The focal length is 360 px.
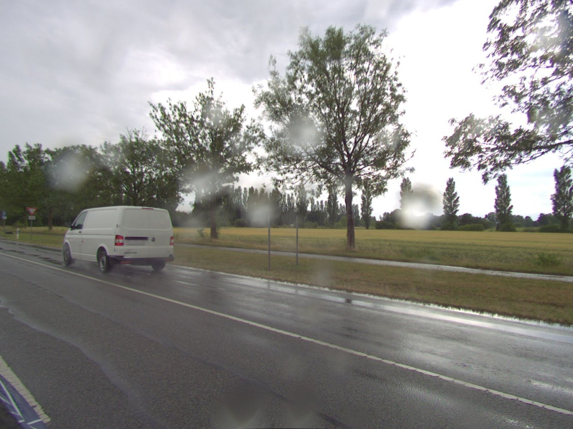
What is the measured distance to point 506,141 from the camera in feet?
41.5

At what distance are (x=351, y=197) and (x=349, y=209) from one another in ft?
2.26

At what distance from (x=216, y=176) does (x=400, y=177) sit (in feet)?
46.3

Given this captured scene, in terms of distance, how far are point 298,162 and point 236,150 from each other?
30.7ft

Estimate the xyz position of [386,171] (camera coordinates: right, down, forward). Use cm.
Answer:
(564, -234, 2010)

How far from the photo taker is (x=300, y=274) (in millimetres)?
11907

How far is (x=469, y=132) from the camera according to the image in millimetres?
12450

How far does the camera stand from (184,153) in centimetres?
2584

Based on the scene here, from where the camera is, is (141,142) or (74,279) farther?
(141,142)

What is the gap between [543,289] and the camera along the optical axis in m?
8.93

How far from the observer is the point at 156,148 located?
116 ft

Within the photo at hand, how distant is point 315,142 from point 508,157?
8.97 meters

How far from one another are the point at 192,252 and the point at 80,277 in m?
2.93

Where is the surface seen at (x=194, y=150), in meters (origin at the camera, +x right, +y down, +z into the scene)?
(-7.19, -4.85, 27.91)

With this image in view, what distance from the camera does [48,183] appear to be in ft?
149

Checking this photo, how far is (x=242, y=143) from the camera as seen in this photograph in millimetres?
28593

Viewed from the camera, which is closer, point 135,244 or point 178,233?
point 135,244

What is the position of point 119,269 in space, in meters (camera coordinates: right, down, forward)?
(-4.35, 1.39, 9.34)

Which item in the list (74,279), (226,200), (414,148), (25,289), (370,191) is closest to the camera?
(25,289)

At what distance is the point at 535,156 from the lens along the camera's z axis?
13584 millimetres

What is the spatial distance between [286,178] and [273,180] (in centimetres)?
79

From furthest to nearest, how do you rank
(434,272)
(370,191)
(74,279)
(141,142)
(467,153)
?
(141,142) → (370,191) → (467,153) → (434,272) → (74,279)

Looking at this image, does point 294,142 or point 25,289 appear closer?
point 25,289
